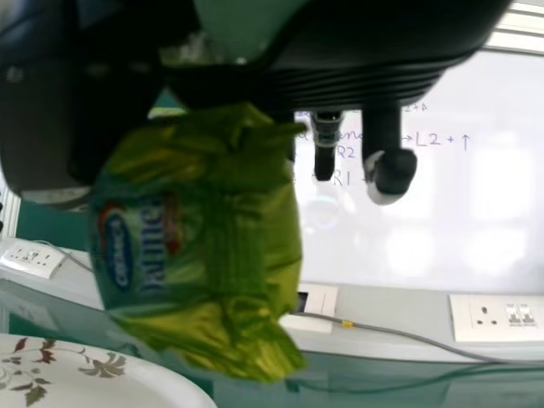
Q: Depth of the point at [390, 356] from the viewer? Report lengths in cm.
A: Maybe 43 cm.
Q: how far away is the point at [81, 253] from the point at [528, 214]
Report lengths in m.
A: ~0.87 m
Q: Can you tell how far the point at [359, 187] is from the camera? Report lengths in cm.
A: 58 cm or so.
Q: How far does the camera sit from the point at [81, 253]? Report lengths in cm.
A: About 70 cm.
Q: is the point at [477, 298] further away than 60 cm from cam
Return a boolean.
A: False
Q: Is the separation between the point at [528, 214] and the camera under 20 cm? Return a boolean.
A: False
